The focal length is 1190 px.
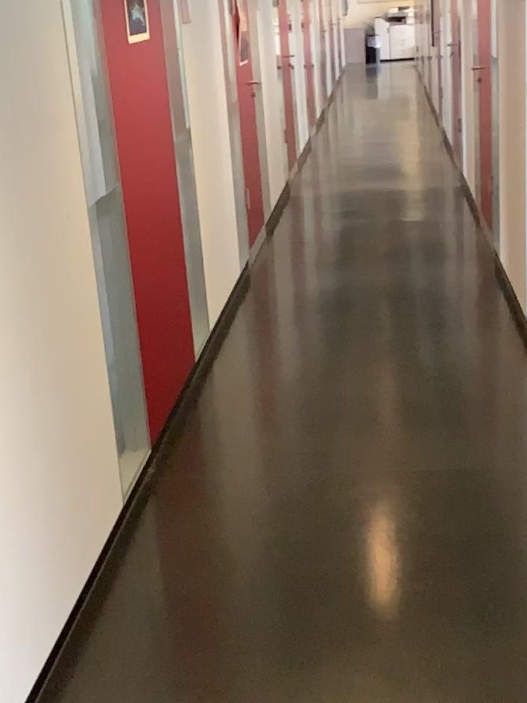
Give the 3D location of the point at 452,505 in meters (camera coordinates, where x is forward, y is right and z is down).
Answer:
(3.75, 0.60, 0.49)

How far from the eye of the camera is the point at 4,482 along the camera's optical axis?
8.67ft

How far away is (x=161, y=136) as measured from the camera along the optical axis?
185 inches

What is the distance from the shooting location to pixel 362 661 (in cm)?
292

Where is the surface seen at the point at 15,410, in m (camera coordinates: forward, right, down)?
(2.76, -0.57, 0.14)

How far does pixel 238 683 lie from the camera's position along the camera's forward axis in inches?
112

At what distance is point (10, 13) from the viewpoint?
9.33 ft

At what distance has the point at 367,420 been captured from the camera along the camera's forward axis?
454cm

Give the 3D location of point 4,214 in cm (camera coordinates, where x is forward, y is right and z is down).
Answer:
(273, -59, -31)

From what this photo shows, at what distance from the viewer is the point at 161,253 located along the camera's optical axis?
4665mm

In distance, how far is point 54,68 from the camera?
10.7 feet

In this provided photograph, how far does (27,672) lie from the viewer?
2780 mm
